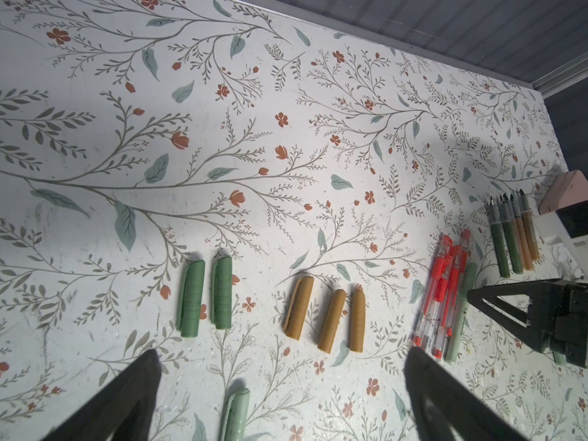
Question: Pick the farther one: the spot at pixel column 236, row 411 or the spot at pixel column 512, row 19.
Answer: spot at pixel column 512, row 19

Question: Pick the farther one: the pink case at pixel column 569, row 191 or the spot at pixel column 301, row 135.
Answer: pink case at pixel column 569, row 191

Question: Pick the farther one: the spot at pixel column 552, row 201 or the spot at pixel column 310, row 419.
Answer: spot at pixel column 552, row 201

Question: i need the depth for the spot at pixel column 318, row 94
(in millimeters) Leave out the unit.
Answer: 320

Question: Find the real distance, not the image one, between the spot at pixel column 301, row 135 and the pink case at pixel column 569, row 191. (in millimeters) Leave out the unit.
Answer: 555

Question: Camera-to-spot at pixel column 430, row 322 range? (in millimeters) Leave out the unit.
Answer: 314

